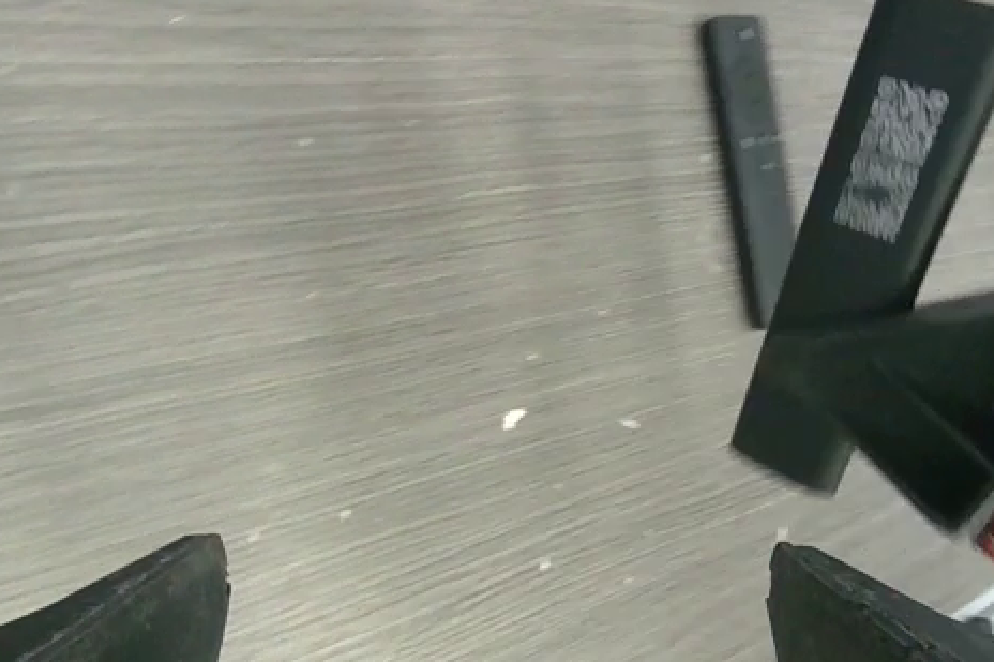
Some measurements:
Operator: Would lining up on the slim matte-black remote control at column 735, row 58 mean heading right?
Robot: yep
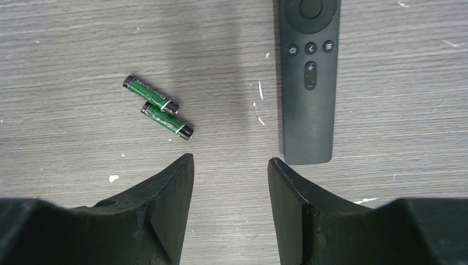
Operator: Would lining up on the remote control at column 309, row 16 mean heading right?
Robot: yep
